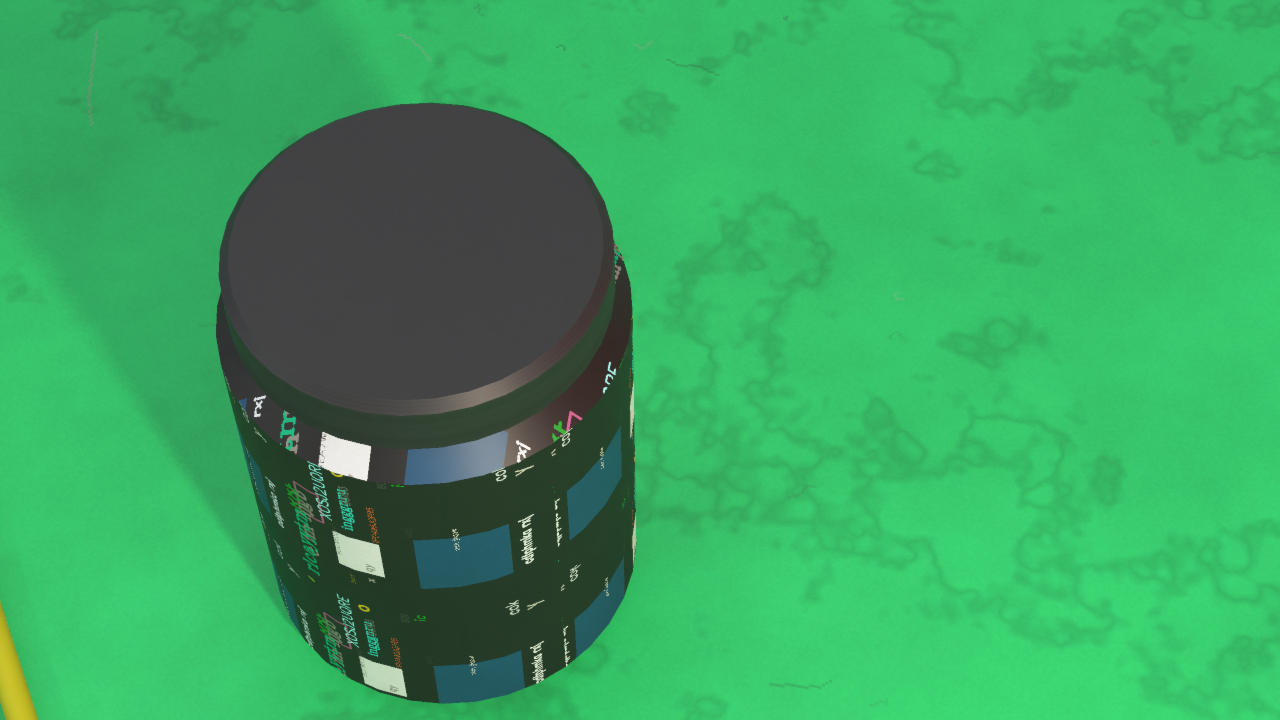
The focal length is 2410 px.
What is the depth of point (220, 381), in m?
0.571
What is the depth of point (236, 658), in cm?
52.9
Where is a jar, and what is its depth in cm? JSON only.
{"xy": [434, 397], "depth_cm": 43.1}
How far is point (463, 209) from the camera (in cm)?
45.6
